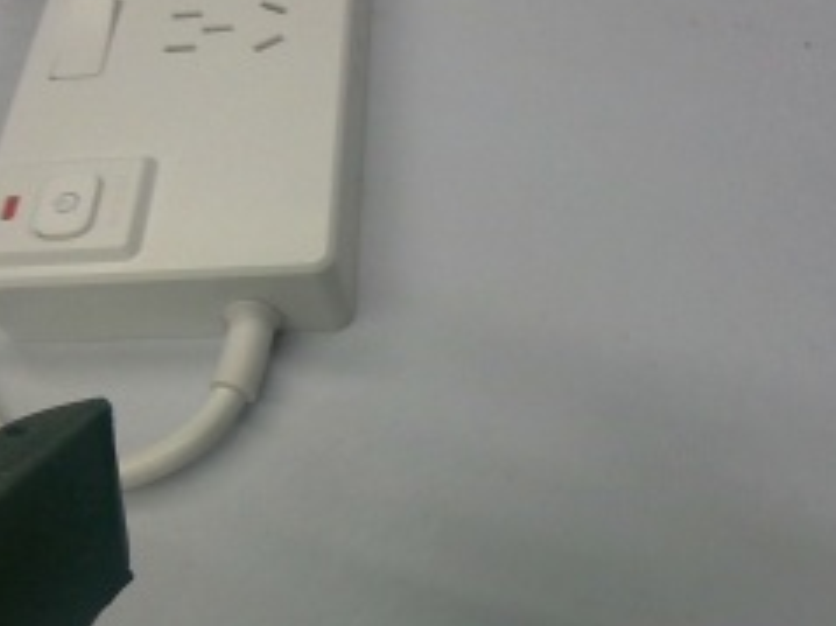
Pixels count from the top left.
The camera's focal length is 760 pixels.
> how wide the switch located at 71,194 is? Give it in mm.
14 mm
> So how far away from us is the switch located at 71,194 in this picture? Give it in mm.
173 mm
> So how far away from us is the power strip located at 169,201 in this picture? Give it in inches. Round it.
7 in
